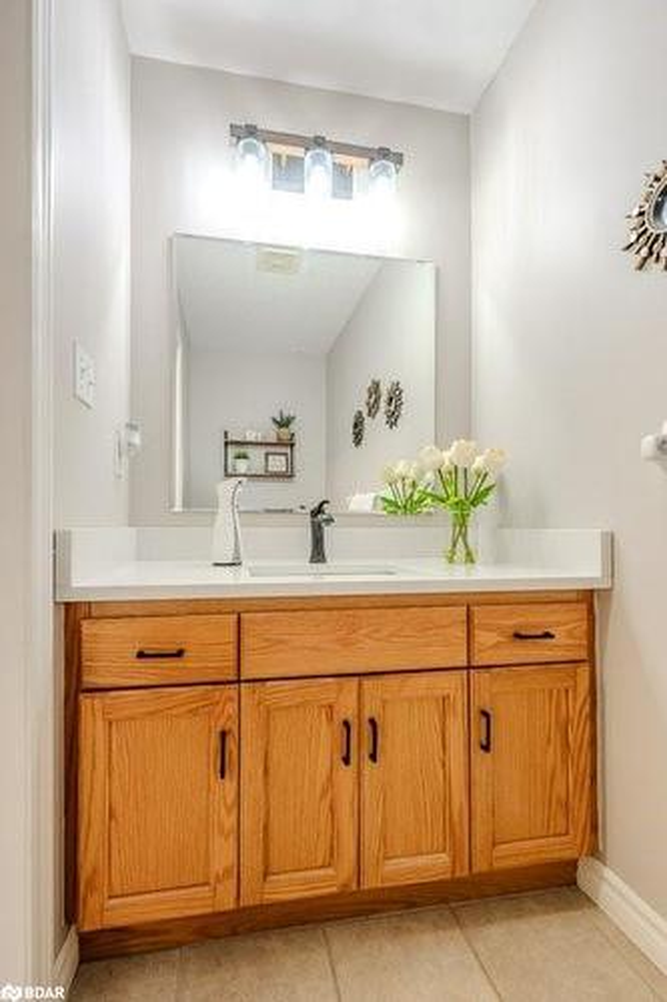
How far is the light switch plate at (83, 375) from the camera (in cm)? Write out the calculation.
Opposite edges: (84, 348), (84, 406)
Actual size ~ 13.3 cm
Apparent size = 406 - 348 = 58 px
Focal length ~ 600 px
Distance = focal length * actual size / apparent size = 600 * 13.3 / 58 = 137.6 cm
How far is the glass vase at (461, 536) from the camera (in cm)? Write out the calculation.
Opposite edges: (465, 513), (462, 564)
Actual size ~ 17.1 cm
Apparent size = sqrt((465 - 462)**2 + (564 - 513)**2) = 51 px
Distance = focal length * actual size / apparent size = 600 * 17.1 / 51 = 201.2 cm
